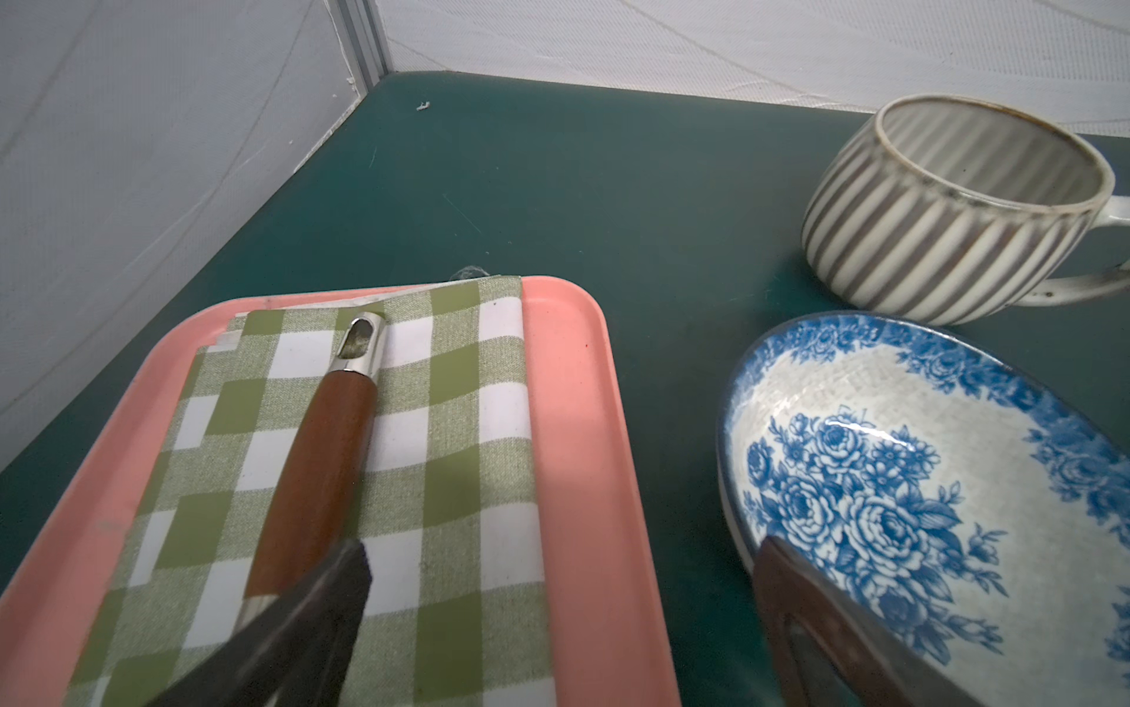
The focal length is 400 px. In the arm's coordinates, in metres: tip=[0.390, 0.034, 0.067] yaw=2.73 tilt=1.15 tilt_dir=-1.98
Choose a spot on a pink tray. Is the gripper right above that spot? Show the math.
Pink tray: at (606, 612)
Going straight down, the gripper lands at: (561, 603)
Gap right in the image ≈ 0.016 m
Gap up in the image ≈ -0.003 m
Image right, in the arm's axes = (cos(yaw), sin(yaw)) = (cos(2.73), sin(2.73)) = (-0.916, 0.400)
Image up, in the arm's axes = (-sin(yaw), cos(yaw)) = (-0.400, -0.916)
Move = gap right × image right + gap up × image up = 0.016 × (-0.916, 0.400) + (-0.003) × (-0.400, -0.916) = (-0.013, 0.009) m
New position = tip + move = (0.390, 0.034) + (-0.013, 0.009) = (0.377, 0.043) m
Distance to move = √((-0.013)² + 0.009²) = 0.016 m
Lined up (within 0.02 m)? 0.016 < 0.02, so yes
